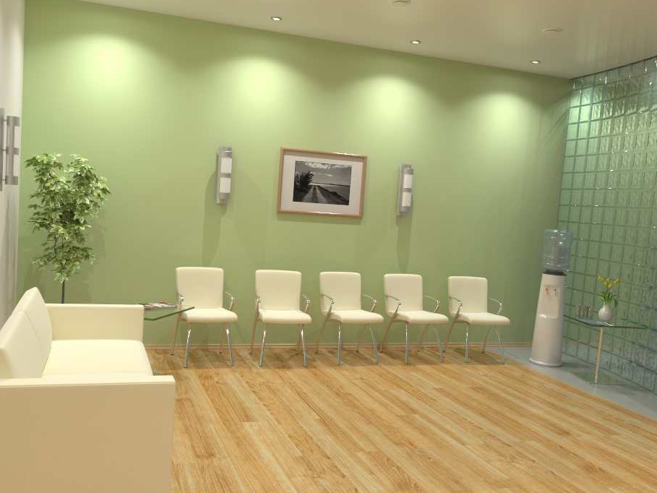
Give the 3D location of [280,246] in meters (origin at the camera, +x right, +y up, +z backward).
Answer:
(-0.52, 0.00, -6.91)

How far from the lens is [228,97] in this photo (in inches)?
259

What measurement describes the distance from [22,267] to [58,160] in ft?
3.53

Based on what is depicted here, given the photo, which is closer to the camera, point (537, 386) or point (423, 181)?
point (537, 386)

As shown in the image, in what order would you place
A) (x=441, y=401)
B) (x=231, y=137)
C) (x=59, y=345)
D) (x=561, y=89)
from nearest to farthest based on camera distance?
(x=59, y=345) → (x=441, y=401) → (x=231, y=137) → (x=561, y=89)

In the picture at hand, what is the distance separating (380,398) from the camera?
214 inches

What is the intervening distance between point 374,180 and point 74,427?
16.2 feet

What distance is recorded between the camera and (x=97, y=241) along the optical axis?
625 centimetres

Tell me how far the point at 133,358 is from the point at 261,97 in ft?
11.3

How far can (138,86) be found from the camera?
6263 mm

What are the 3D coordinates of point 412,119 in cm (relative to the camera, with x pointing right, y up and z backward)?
(95, 144, -732)

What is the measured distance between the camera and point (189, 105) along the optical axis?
644cm

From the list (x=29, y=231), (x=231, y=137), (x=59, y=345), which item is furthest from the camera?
(x=231, y=137)

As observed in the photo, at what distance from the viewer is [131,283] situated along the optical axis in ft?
21.0

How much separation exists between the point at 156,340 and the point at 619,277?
4984mm

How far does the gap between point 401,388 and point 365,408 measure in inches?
29.9

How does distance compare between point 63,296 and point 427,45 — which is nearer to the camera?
point 63,296

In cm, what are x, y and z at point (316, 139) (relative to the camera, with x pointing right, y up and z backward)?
(-13, 115, -694)

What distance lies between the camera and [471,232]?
772cm

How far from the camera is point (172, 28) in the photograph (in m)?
6.33

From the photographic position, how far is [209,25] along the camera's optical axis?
6.45 metres

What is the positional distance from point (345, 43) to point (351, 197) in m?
1.66

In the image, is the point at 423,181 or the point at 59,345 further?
the point at 423,181
